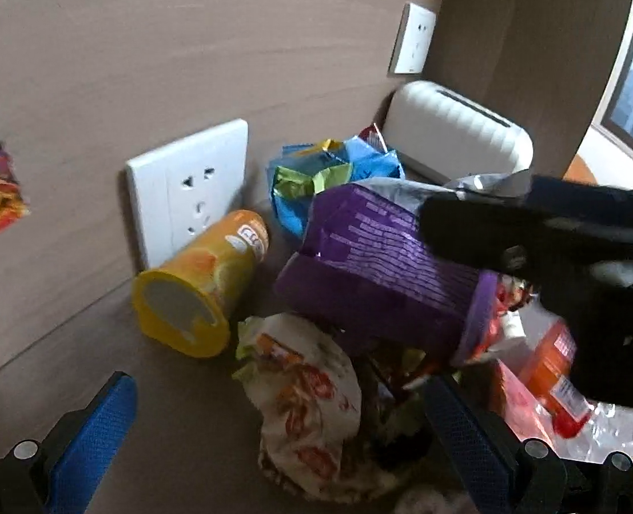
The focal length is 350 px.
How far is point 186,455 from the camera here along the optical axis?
5.58 inches

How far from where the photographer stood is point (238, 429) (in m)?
0.158

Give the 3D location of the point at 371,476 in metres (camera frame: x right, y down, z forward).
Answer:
(0.025, 0.088, 0.122)

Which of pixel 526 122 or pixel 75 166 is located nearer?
pixel 75 166

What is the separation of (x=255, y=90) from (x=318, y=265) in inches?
5.64

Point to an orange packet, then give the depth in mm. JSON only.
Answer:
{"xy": [552, 362], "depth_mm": 176}

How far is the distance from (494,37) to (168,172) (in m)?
0.419

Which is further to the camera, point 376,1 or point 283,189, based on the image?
point 376,1

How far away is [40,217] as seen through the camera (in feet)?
0.424

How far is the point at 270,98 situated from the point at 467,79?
1.022 ft

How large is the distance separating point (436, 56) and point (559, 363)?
0.400 m

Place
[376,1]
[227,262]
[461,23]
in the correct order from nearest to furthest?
[227,262] → [376,1] → [461,23]

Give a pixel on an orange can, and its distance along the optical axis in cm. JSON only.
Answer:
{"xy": [198, 282], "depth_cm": 15.4}

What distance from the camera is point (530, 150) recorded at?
0.338m

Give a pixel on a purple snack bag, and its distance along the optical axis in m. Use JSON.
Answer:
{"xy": [369, 265], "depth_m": 0.123}

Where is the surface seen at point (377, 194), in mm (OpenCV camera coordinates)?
(23, -24, 132)

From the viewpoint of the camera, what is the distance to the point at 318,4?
20.2 centimetres

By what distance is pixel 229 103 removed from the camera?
198 millimetres

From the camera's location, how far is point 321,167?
208mm

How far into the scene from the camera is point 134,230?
0.189 metres

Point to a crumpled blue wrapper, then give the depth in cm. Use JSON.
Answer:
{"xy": [323, 173], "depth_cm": 19.9}
